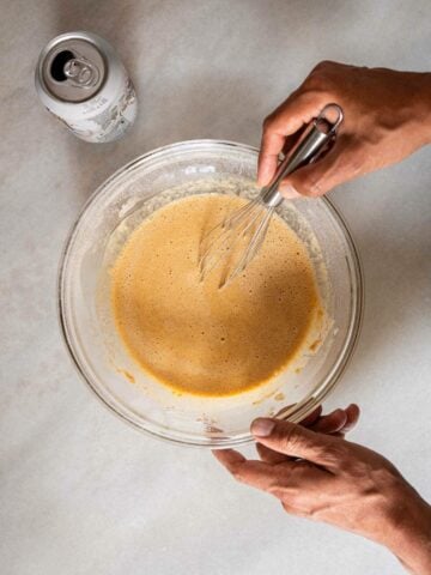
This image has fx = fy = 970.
Can you tell whether the bowl rim is broader than 40 centimetres? True or false?
False
Distance of the glass mixing bowl located at (97, 313) from the lens (centimeters)? Tell me briefly.
About 87.4 centimetres from the camera.
For a two-finger grasp, how wide is the silver can located at (86, 86) (centimeters)? Tell me briefly.
About 7.1 centimetres.
will need to grip the batter in bowl located at (205, 312), how wide is it
Use centimeters. Tell me briefly.
Best guess: 18.3 centimetres.
From this photo, how wide is the glass mixing bowl located at (97, 313) (centimeters)? Tell me briefly.
Close to 25.0 centimetres.
